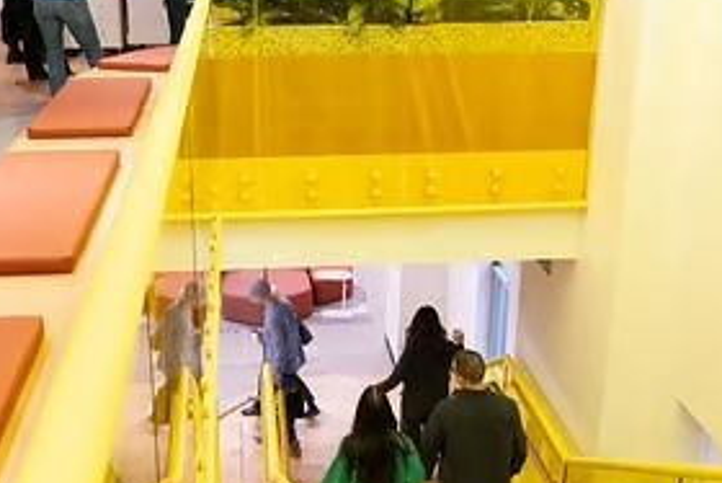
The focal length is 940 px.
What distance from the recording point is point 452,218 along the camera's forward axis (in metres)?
6.47

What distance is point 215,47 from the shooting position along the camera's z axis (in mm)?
5701

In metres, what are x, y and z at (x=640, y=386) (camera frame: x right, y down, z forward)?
(1.68, 0.88, 6.08)

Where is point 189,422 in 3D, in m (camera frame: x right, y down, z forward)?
(-0.47, 0.49, 2.54)

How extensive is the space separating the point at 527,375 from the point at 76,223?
5.61 metres

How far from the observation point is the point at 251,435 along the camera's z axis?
30.2 feet

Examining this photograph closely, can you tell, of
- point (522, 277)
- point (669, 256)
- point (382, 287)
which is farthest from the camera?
point (382, 287)

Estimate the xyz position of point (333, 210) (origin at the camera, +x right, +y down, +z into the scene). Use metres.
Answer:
(-0.20, -0.21, 6.27)

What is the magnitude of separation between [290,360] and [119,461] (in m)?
7.66

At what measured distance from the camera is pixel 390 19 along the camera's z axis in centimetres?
590

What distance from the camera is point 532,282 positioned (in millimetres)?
7779

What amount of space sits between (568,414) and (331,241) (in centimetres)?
215

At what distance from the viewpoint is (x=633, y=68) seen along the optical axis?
5627 mm

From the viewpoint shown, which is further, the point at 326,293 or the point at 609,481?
the point at 326,293

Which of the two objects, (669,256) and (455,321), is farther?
(455,321)

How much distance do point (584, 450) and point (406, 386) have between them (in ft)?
4.11

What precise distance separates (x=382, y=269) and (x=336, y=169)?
25.5ft

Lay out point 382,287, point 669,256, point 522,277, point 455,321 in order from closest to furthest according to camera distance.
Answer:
point 669,256 < point 522,277 < point 455,321 < point 382,287

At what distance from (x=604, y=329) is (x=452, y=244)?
110cm

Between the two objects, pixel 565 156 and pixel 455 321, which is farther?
pixel 455 321

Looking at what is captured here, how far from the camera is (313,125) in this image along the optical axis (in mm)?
6065

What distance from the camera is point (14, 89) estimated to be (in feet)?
27.1

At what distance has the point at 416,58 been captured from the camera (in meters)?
6.01
